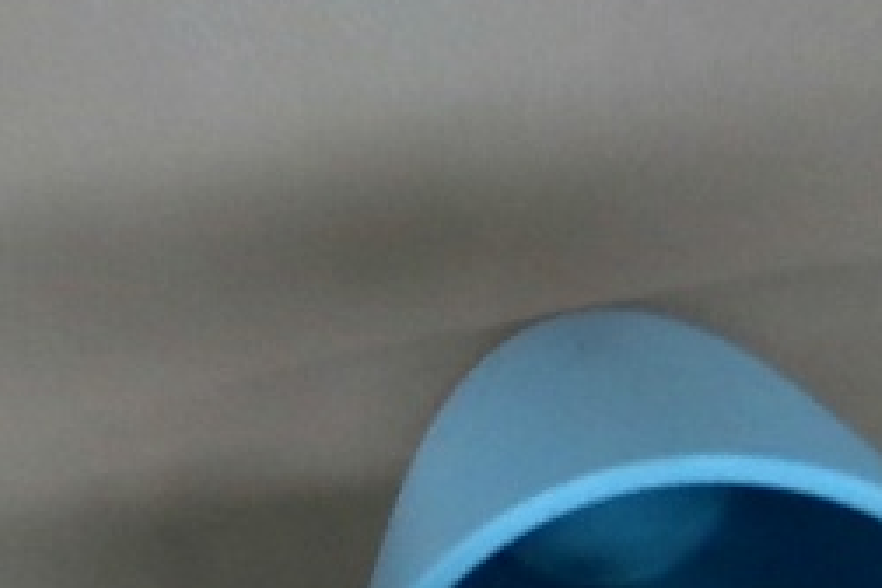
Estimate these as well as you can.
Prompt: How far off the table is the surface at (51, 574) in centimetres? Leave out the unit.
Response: 0.0

